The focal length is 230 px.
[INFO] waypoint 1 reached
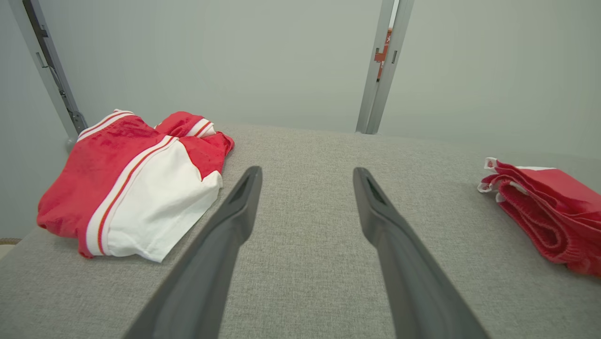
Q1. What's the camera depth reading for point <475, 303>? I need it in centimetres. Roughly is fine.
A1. ~19 centimeters

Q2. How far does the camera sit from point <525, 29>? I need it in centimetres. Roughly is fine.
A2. ~60 centimeters

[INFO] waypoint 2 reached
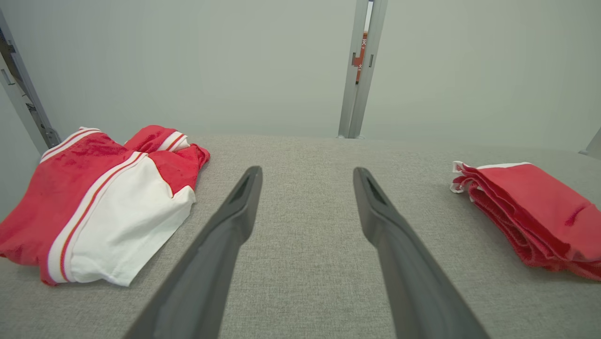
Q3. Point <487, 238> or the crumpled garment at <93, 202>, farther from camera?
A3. point <487, 238>

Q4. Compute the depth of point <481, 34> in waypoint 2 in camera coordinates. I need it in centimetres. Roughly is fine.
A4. ~64 centimeters

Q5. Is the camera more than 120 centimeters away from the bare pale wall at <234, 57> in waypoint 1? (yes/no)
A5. no

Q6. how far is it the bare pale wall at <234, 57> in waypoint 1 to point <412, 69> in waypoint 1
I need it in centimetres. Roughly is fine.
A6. ~53 centimeters

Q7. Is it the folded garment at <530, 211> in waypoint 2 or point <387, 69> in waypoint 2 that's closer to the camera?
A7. the folded garment at <530, 211> in waypoint 2

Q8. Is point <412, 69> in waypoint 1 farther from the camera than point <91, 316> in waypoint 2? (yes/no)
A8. yes

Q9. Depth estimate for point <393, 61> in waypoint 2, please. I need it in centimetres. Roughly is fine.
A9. ~68 centimeters

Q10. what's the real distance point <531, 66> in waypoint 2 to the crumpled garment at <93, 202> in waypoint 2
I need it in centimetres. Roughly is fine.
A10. ~110 centimeters

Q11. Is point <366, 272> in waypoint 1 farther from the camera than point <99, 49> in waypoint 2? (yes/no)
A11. no

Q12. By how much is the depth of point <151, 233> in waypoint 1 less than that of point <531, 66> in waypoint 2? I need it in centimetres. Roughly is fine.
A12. 50 centimeters

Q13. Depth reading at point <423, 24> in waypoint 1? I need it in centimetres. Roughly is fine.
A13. ~61 centimeters

